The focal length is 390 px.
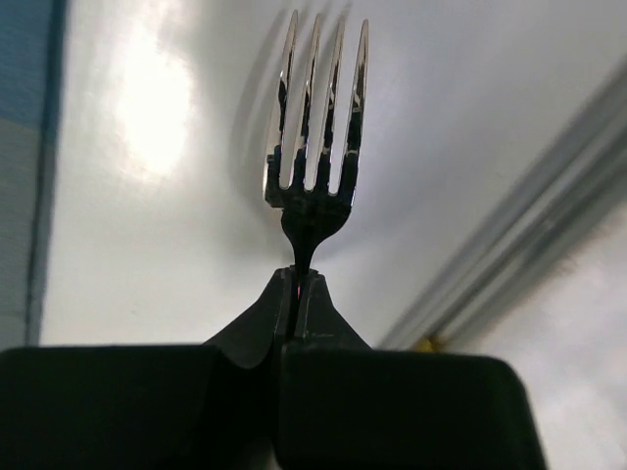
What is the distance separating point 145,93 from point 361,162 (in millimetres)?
71

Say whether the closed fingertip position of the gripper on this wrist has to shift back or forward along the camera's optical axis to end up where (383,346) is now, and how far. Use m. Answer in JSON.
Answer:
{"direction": "forward", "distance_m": 0.060}

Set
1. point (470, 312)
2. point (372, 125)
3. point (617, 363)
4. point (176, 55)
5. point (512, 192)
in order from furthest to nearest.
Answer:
point (617, 363), point (470, 312), point (512, 192), point (372, 125), point (176, 55)

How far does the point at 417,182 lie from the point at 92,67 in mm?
110

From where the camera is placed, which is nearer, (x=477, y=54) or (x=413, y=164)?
(x=477, y=54)

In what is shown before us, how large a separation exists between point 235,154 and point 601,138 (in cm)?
13.4

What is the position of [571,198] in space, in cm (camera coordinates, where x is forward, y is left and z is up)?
(16.0, -10.8, 1.7)

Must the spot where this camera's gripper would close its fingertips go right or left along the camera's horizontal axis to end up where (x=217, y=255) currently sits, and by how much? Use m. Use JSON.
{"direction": "left", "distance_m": 0.031}

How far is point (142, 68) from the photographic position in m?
0.106

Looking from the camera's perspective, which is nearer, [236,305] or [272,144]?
[272,144]

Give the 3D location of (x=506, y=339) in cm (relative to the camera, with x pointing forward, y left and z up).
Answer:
(20.7, -10.5, -5.5)

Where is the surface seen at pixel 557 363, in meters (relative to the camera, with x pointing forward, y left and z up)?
(0.234, -0.150, -0.077)

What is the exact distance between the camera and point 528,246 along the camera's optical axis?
0.576 ft

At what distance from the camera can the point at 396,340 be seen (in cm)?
20.7

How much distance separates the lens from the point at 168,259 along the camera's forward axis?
0.491 ft

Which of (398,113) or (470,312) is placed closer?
(398,113)

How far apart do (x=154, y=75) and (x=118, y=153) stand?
28 millimetres

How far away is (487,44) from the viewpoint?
0.377ft

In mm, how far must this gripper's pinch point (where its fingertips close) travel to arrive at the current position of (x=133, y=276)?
66

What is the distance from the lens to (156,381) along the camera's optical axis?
0.033 meters

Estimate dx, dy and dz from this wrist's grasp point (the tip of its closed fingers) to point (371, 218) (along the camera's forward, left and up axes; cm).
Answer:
(0.2, -2.9, 2.4)

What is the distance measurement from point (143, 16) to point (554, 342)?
245 millimetres

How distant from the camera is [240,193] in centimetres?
13.5

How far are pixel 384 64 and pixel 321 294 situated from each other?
72mm

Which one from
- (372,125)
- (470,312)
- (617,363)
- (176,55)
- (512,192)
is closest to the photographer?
(176,55)

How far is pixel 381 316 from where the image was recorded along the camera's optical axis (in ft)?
0.629

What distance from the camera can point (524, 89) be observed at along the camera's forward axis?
0.412ft
